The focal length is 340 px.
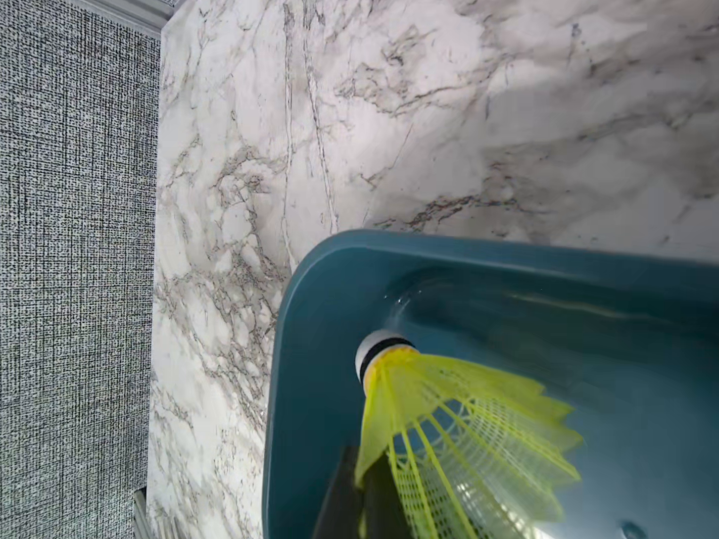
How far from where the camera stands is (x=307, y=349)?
6.03 inches

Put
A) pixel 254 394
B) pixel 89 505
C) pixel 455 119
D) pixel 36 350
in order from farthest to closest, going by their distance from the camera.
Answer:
pixel 89 505 → pixel 36 350 → pixel 254 394 → pixel 455 119

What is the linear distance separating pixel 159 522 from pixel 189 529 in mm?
137

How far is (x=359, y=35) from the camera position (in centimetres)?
20.5

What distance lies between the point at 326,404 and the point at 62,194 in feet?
1.78

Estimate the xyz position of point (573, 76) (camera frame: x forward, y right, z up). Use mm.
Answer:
(125, 79, 67)

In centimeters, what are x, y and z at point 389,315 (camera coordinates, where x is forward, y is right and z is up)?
(17.3, 1.5, -2.2)

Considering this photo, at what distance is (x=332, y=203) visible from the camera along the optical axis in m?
0.22

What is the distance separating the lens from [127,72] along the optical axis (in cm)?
51.7

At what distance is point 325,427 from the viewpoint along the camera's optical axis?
168mm

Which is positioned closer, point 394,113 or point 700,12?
point 700,12

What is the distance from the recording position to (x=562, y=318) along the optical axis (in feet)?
0.40

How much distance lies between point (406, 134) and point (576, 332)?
11.9 cm

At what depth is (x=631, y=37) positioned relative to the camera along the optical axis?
4.48 inches

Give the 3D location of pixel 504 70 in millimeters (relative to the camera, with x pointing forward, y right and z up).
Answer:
(144, 61, 78)

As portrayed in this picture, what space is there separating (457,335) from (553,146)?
0.266 feet

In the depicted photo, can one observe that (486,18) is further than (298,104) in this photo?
No

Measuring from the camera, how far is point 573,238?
4.93 inches

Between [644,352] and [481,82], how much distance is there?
117 mm

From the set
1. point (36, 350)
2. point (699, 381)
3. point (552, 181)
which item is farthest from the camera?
point (36, 350)

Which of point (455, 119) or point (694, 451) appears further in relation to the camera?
point (455, 119)

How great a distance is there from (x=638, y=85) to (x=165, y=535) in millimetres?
647

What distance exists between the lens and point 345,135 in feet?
0.70
